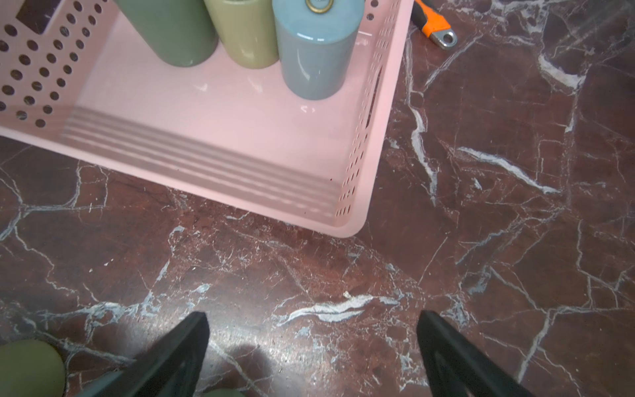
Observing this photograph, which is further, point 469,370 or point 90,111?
point 90,111

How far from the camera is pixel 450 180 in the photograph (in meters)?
0.264

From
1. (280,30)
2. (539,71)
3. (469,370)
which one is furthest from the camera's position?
(539,71)

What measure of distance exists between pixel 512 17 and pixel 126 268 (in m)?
0.561

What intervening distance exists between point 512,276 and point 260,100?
0.345m

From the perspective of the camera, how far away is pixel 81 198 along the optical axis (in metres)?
0.240

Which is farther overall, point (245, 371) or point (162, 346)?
point (245, 371)

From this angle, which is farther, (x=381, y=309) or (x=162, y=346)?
(x=381, y=309)

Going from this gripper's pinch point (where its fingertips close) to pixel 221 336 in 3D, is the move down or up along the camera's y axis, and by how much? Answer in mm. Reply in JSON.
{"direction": "down", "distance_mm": 83}

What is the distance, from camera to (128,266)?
232 millimetres

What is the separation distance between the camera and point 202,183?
0.247 metres

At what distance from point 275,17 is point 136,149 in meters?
0.199

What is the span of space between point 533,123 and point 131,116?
19.21 inches

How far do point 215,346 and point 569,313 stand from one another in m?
0.383

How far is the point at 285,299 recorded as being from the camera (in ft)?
0.768

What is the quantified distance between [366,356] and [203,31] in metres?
0.365

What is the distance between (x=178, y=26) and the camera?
0.219 metres

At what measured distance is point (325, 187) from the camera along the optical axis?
253 millimetres

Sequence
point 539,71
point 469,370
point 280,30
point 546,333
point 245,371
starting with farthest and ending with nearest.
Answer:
point 539,71
point 546,333
point 245,371
point 280,30
point 469,370

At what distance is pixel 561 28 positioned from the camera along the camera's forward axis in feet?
1.008

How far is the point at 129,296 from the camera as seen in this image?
0.227 m

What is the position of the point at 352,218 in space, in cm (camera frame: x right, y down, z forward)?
(3.0, 1.6, 16.7)

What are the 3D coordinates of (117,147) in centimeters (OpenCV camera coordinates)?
(-21.7, -5.0, 24.8)

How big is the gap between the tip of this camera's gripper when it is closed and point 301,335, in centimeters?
15.8

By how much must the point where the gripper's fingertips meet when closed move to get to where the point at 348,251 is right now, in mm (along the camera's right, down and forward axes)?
(39, 7, 150)

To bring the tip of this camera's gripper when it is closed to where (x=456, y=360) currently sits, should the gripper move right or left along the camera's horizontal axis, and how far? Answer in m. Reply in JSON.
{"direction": "right", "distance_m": 0.046}

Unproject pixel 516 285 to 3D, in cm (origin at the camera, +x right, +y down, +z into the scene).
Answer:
(22.9, 9.4, 24.9)
